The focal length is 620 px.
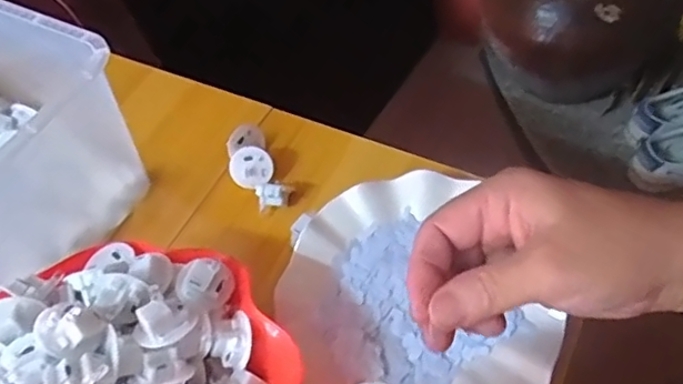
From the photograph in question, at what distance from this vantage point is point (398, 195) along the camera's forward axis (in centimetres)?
45.9

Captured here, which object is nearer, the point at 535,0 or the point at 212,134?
the point at 212,134

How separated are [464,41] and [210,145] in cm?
71.7

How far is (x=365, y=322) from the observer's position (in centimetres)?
41.6

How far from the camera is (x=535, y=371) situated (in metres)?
0.370

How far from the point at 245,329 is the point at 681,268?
0.238m

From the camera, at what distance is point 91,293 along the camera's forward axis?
38.9 centimetres

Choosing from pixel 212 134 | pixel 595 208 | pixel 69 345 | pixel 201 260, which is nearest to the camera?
pixel 595 208

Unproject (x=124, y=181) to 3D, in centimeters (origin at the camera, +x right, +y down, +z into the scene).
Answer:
(-16.0, -1.1, 50.7)

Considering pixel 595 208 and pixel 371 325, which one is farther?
pixel 371 325

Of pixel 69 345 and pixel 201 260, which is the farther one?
pixel 201 260

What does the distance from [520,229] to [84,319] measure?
234 millimetres

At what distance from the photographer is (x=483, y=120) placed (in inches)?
47.57

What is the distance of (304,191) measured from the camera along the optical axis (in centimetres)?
50.4

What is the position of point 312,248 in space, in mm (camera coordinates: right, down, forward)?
(-16, 37, 447)

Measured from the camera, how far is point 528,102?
100.0 cm

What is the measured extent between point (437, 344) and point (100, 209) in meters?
0.321

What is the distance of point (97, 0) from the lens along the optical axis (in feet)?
2.140

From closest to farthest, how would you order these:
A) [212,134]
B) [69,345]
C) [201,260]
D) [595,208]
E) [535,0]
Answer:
[595,208] → [69,345] → [201,260] → [212,134] → [535,0]

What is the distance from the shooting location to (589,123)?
101.1cm

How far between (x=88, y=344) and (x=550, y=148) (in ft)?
2.692

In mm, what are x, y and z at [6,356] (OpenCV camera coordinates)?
(-169, 83, 361)

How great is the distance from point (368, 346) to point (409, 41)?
0.863 meters
